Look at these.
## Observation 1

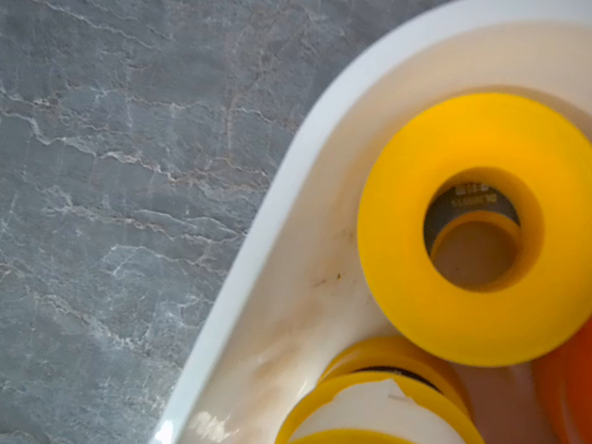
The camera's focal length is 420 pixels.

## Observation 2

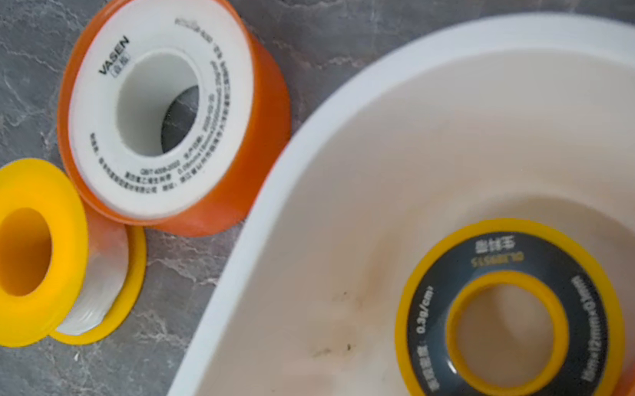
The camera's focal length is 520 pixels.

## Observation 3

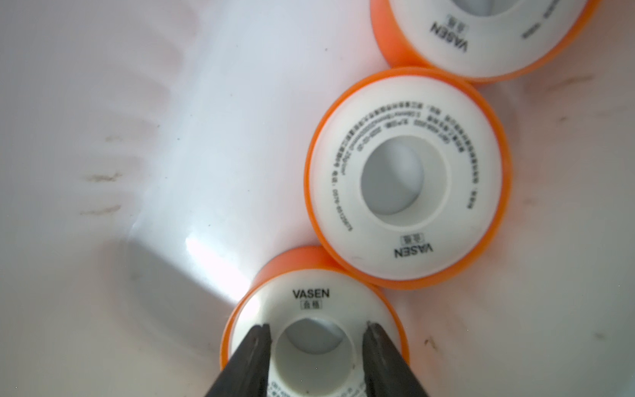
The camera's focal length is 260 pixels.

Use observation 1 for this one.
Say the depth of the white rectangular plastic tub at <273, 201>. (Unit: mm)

Looks like 84 millimetres.

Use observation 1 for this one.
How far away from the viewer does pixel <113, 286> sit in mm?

I'd estimate 171 millimetres.

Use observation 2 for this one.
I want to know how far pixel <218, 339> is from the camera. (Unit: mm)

It's about 97 millimetres away.

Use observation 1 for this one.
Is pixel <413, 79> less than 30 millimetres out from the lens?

Nope.

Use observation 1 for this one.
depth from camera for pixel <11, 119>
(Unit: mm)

It's roughly 185 millimetres from the lens.

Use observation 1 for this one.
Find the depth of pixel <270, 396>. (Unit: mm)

Depth: 136 millimetres.

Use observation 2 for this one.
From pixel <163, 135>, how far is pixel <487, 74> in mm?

Around 131 millimetres.

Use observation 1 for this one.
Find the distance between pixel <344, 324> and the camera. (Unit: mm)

Depth: 140 millimetres.

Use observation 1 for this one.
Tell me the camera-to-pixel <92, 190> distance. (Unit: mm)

175 millimetres from the camera.

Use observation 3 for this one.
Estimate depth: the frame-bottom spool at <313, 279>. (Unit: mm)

Somewhere near 97 millimetres.

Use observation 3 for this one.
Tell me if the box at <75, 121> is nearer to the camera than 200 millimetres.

Yep.

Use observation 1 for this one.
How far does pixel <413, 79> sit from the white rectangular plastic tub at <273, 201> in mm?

Roughly 35 millimetres.

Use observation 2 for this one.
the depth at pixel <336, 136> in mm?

Approximately 98 millimetres.

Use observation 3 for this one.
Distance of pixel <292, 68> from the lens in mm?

It's about 109 millimetres away.

